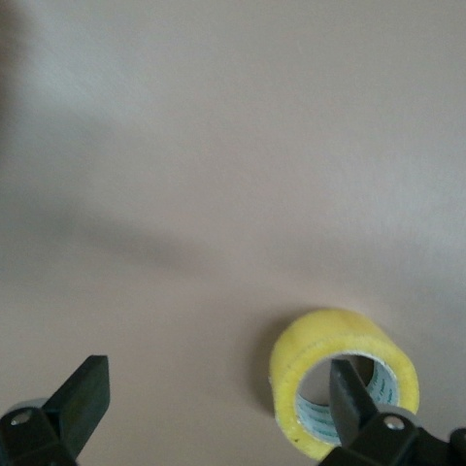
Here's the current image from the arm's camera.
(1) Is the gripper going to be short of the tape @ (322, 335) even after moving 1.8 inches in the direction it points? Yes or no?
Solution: Yes.
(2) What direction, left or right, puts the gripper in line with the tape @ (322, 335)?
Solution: Right.
